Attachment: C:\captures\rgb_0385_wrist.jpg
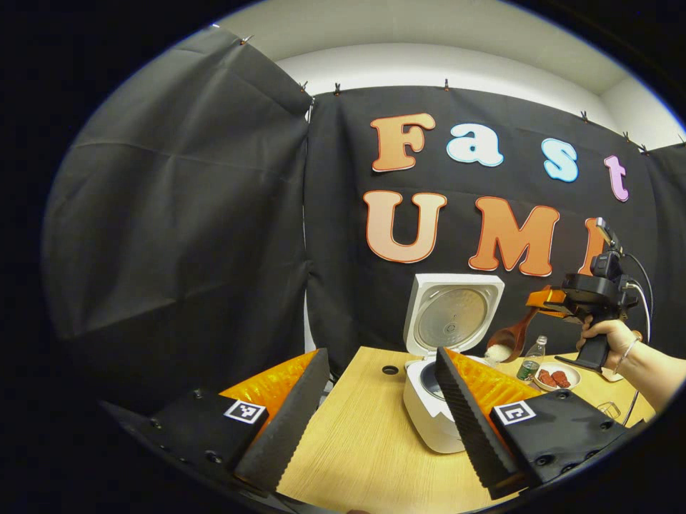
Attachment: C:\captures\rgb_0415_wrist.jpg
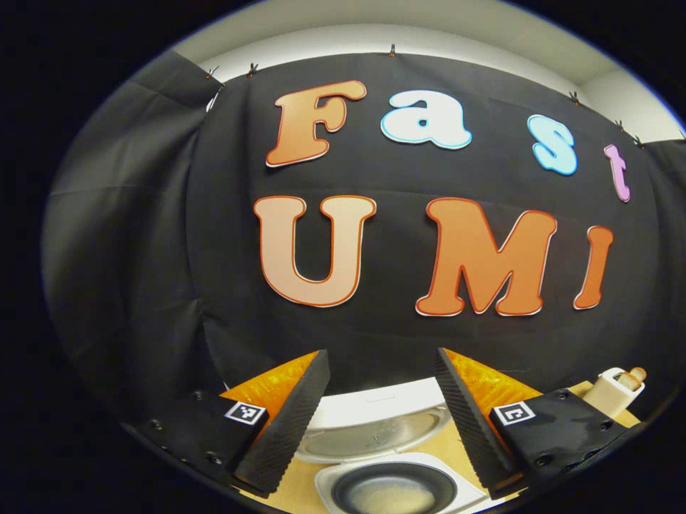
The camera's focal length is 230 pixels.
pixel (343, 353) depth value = 0.552 m
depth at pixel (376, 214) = 0.494 m
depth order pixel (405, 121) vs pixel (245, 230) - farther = pixel (245, 230)
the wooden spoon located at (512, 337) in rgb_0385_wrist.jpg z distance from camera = 0.357 m
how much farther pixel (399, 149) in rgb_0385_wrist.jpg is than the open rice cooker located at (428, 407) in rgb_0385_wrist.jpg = 0.517 m
